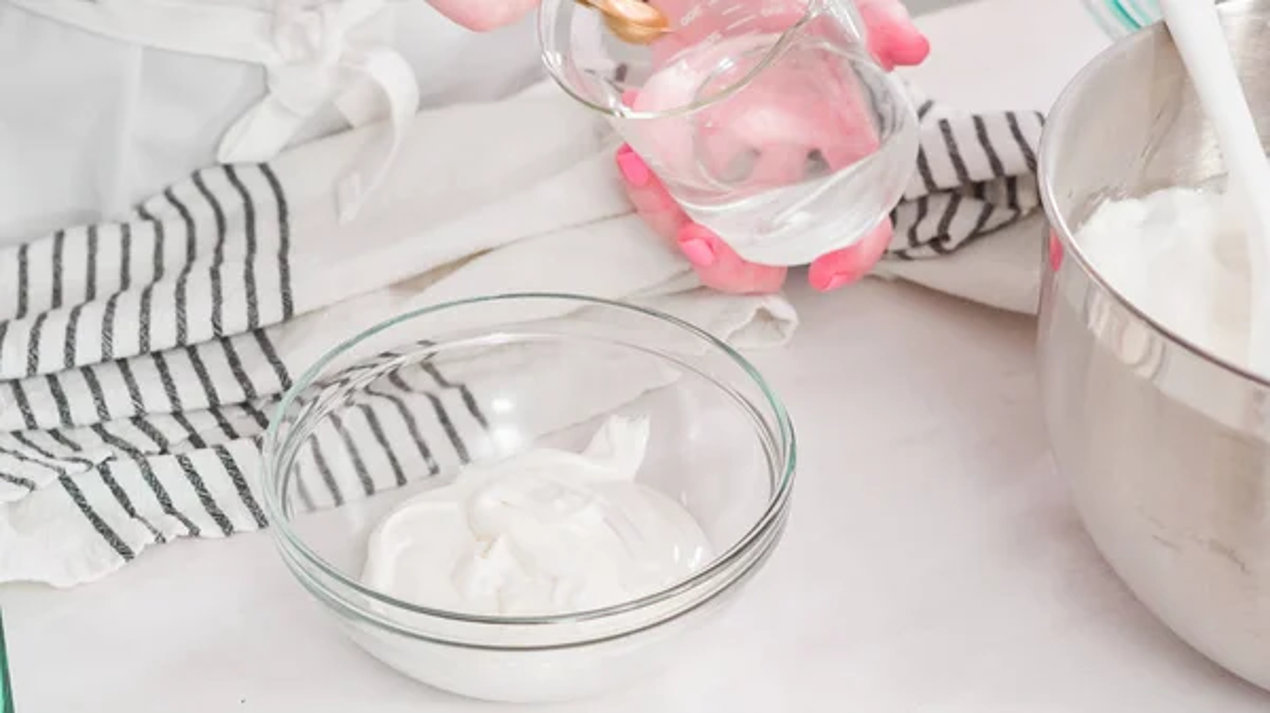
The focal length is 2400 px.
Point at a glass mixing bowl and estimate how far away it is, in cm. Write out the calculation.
Position in the image: (509, 409)
Opposite edges: (267, 485), (792, 468)
Size in pixels = √((792 − 267)² + (485 − 468)²) = 525 px
Actual size ≈ 18.9 cm
Distance = focal length × actual size ÷ size in pixels = 2400 × 18.9 ÷ 525 = 86.4 cm
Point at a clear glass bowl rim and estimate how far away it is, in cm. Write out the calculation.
Position in the image: (557, 618)
Opposite edges: (261, 483), (794, 470)
Size in pixels = √((794 − 261)² + (483 − 470)²) = 533 px
Actual size ≈ 17.2 cm
Distance = focal length × actual size ÷ size in pixels = 2400 × 17.2 ÷ 533 = 77.4 cm
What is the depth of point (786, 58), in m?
0.80
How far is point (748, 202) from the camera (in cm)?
82.6
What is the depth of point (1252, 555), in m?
0.73
